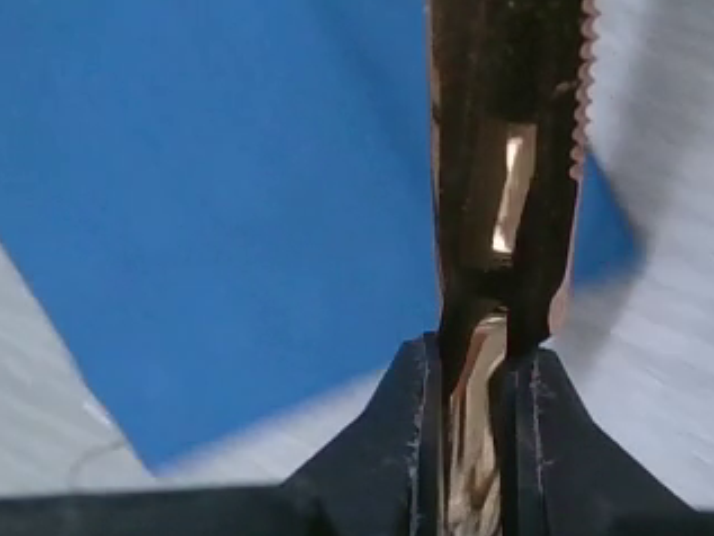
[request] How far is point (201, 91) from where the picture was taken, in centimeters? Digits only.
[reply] 28.0
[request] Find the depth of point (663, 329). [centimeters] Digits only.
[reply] 24.1
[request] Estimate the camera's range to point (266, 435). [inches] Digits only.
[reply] 12.2
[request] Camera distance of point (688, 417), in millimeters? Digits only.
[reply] 245
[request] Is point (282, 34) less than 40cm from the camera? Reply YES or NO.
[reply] YES
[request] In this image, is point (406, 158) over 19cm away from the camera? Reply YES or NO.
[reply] YES
